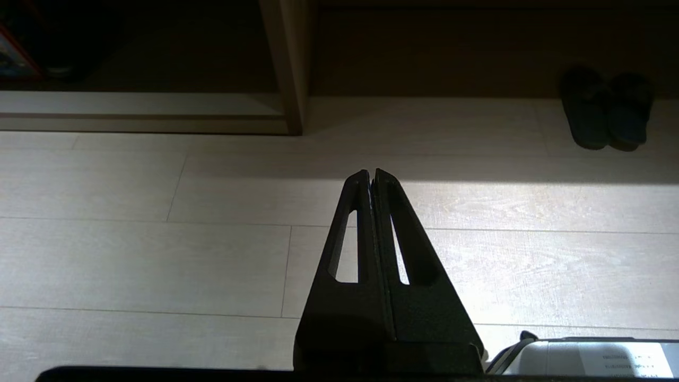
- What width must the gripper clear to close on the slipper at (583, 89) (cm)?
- approximately 10.1 centimeters
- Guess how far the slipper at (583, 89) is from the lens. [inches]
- approximately 35.1 inches
